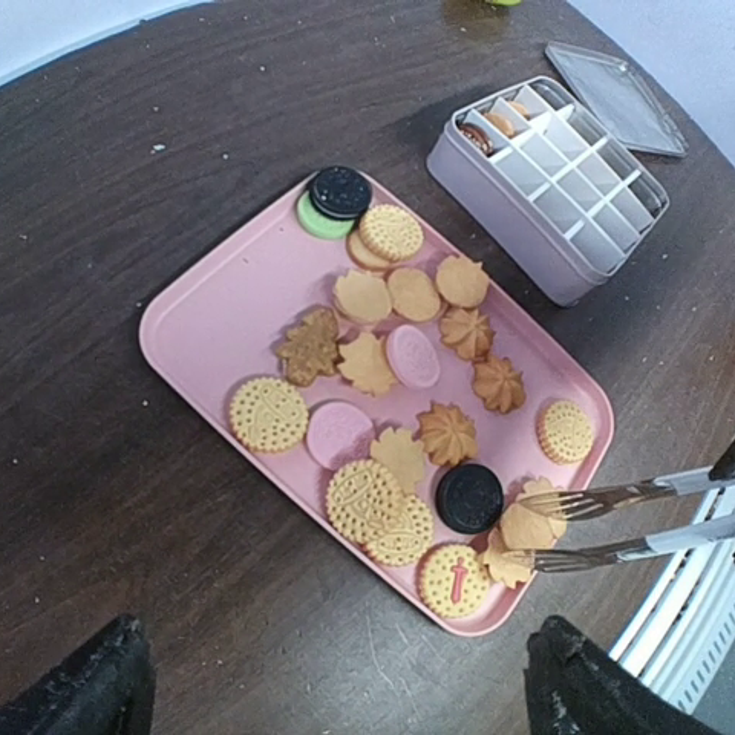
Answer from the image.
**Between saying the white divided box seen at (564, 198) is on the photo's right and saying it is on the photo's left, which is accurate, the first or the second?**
the first

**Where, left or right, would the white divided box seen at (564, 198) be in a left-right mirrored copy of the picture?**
left

